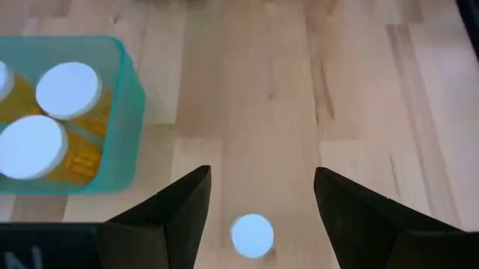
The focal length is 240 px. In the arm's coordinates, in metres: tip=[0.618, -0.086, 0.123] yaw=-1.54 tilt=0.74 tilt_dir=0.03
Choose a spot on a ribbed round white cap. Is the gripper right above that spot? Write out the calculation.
Ribbed round white cap: at (251, 228)
Spot straight below the gripper: (253, 207)
Error right in the image ≈ -0.005 m
Error up in the image ≈ -0.020 m
Image right, in the arm's axes = (cos(yaw), sin(yaw)) = (cos(-1.54), sin(-1.54)) = (0.031, -1.000)
Image up, in the arm's axes = (-sin(yaw), cos(yaw)) = (1.000, 0.031)
Move = error right × image right + error up × image up = -0.005 × (0.031, -1.000) + (-0.020) × (1.000, 0.031) = (-0.020, 0.004) m
Goal = tip + move = (0.618, -0.086) + (-0.020, 0.004) = (0.598, -0.082) m
Length of the move = √((-0.020)² + 0.004²) = 0.02040 m
Lined up (within 0.02 m)? 0.02040 ≥ 0.02, so no
